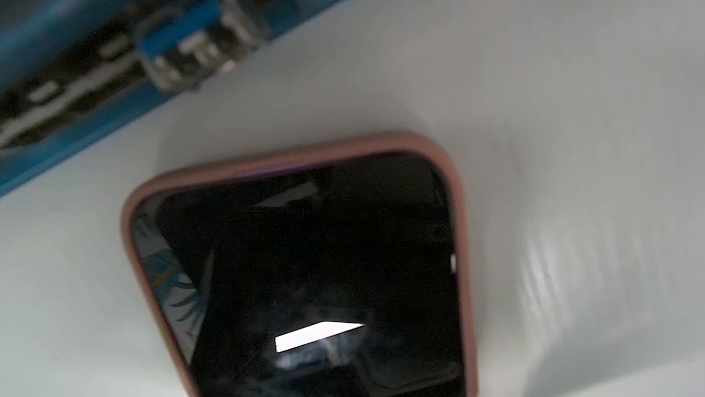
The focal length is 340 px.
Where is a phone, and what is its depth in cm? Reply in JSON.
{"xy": [298, 255], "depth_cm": 7.9}
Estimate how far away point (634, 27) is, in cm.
6.8
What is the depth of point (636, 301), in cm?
8.8
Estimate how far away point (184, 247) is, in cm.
8.0
